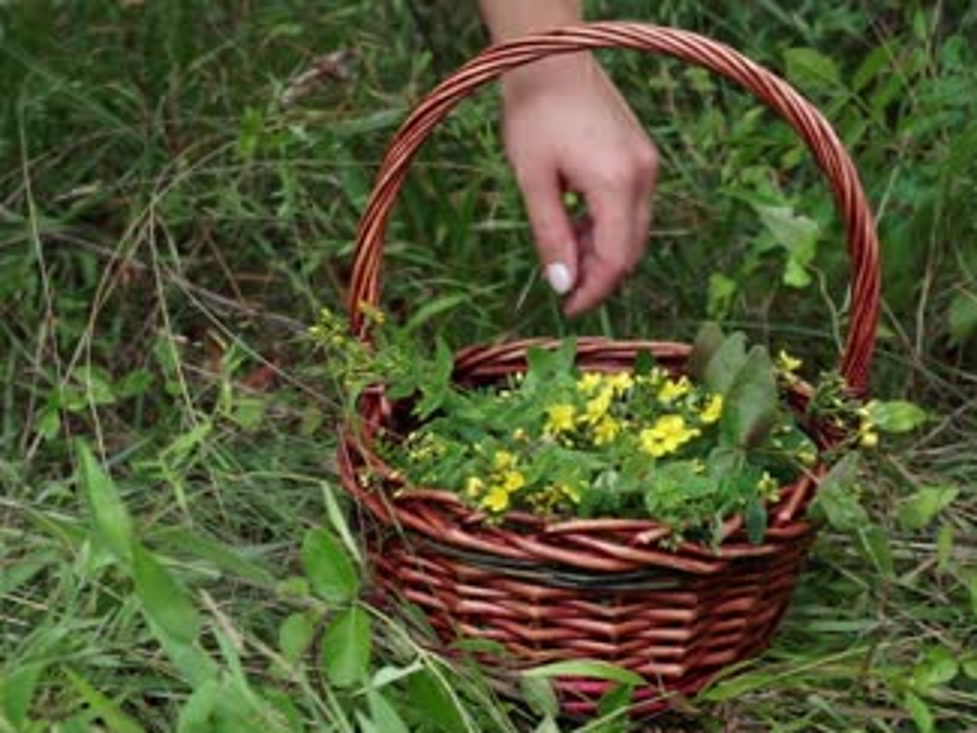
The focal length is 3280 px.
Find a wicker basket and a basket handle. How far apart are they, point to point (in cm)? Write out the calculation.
Wicker basket: at (587, 554), depth ~ 170.4 cm
Basket handle: at (656, 46), depth ~ 178.8 cm
Difference across the image ~ 27.7 cm
Depth difference = 178.8 - 170.4 = 8.4 cm
Total distance = sqrt(difference across the image**2 + depth difference**2) = sqrt(27.7**2 + 8.4**2) = 28.9 cm
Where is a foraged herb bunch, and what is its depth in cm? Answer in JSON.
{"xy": [608, 431], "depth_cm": 176.5}
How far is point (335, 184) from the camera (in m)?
2.352
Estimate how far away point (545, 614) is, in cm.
173.5
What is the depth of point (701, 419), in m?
1.777
